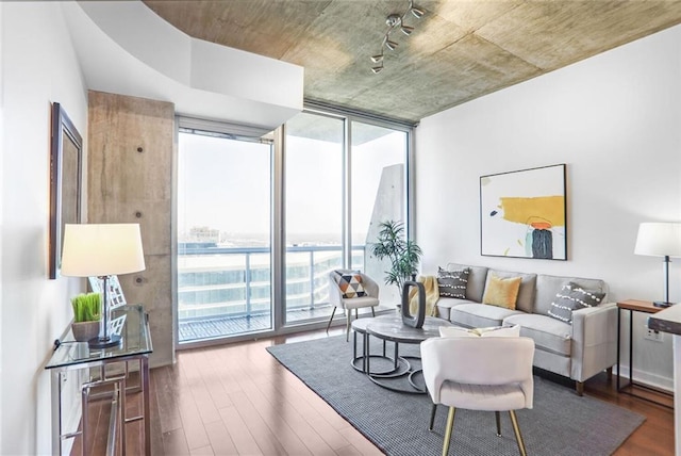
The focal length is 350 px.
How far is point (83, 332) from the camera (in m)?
1.74
